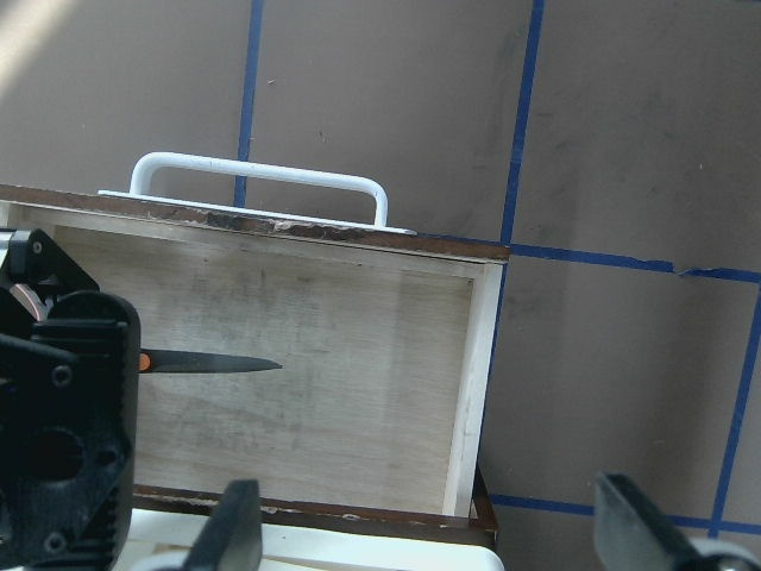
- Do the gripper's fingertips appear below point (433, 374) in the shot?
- Yes.
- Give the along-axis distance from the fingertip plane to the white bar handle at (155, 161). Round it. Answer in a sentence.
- In the pointing direction, the distance still to close between the jaws and the white bar handle at (155, 161) is 20 cm.
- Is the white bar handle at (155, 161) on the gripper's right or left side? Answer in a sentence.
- The white bar handle at (155, 161) lies to the gripper's left.
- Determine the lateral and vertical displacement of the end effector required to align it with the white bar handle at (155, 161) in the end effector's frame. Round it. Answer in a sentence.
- Aligning the claw with the white bar handle at (155, 161) in the end effector's frame takes 16 cm left and 12 cm up.
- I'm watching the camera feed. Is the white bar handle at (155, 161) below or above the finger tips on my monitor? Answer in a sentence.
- In the picture, the white bar handle at (155, 161) is above the finger tips.
